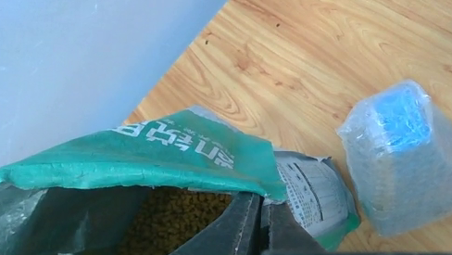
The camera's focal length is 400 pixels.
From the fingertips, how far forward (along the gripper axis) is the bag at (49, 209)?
Estimated 0.7 cm.
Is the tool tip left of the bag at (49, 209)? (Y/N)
N
